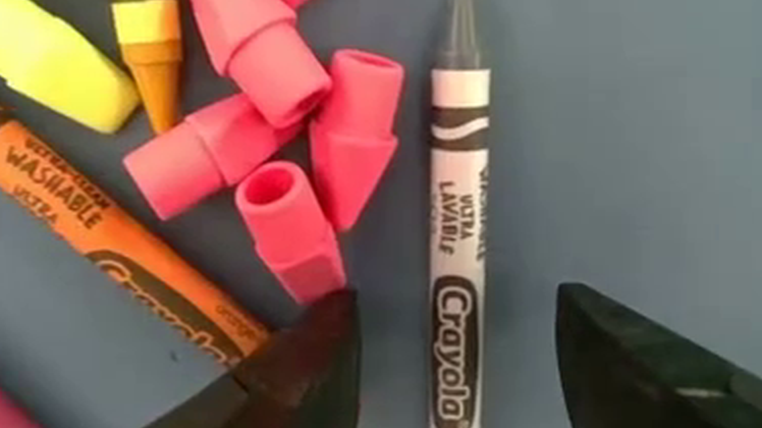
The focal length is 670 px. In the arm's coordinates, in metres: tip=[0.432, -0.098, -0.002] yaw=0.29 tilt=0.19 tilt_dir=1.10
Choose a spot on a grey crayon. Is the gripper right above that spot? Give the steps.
Grey crayon: at (453, 290)
Where the gripper would land: (453, 326)
Error right in the image ≈ -0.001 m
Error up in the image ≈ 0.009 m
Image right, in the arm's axes = (cos(yaw), sin(yaw)) = (cos(0.29), sin(0.29)) = (0.958, 0.286)
Image up, in the arm's axes = (-sin(yaw), cos(yaw)) = (-0.286, 0.958)
Move = error right × image right + error up × image up = -0.001 × (0.958, 0.286) + 0.009 × (-0.286, 0.958) = (-0.004, 0.008) m
New position = tip + move = (0.432, -0.098) + (-0.004, 0.008) = (0.428, -0.090) m
Distance to move = √((-0.004)² + 0.008²) = 0.009 m
Lined up (within 0.02 m)? 0.009 < 0.02, so yes
